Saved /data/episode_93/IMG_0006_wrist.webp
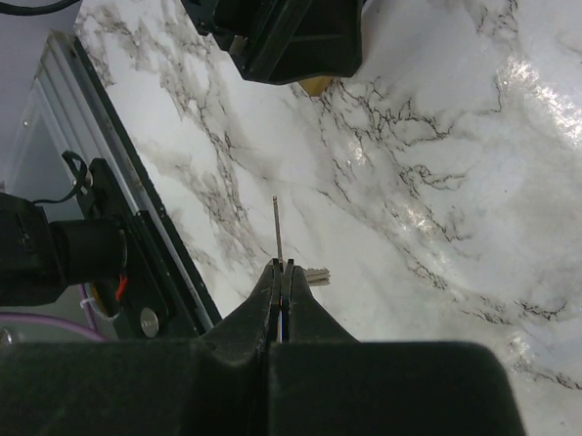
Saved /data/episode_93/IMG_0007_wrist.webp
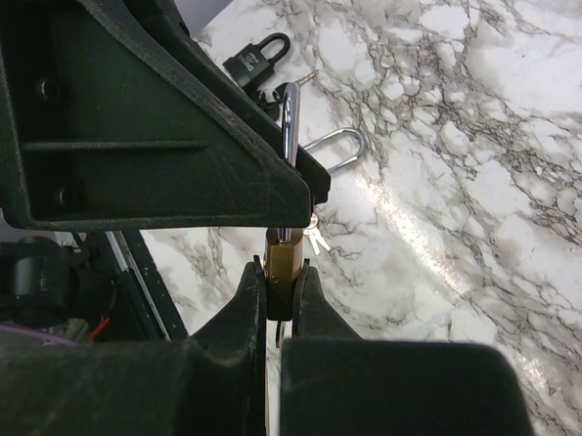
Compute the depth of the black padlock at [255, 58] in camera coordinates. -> approximately 19.2 inches
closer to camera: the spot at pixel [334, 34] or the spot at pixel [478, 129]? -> the spot at pixel [478, 129]
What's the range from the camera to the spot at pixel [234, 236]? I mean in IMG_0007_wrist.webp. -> approximately 18.2 inches
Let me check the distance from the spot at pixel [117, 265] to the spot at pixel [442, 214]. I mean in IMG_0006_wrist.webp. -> approximately 12.3 inches
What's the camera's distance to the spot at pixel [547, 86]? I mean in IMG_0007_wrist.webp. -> approximately 14.5 inches
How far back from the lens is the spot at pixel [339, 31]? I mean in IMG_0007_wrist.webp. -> approximately 18.9 inches
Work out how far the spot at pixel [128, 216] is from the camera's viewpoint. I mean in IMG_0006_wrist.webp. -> approximately 15.5 inches
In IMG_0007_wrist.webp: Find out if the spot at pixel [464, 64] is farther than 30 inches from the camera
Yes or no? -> no
